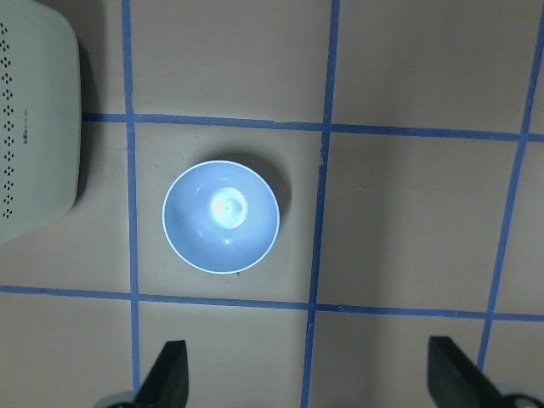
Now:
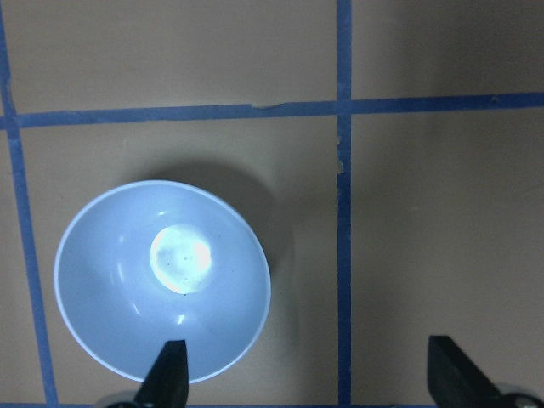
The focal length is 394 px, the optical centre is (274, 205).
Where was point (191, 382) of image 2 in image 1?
[230, 275]
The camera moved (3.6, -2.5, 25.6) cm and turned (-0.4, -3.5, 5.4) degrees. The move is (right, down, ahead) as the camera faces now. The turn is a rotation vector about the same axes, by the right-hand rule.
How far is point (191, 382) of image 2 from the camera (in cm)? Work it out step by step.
In image 1: (230, 275)
Lens distortion: small
Without the rotation = (230, 275) rotated by (0.4, 3.5, -5.4) degrees = (261, 275)
Shift in y = 275 − 382 = -107 px
Pixels from centre = 275 − 205 = 70 px
Depth = (focal length × move down − pixels from centre × move ahead) ÷ shift = (394 × (-2.5) − 70 × 25.6) ÷ (-107) = (-985 − 1792) ÷ (-107) = -2777 ÷ (-107) = 26.0 cm
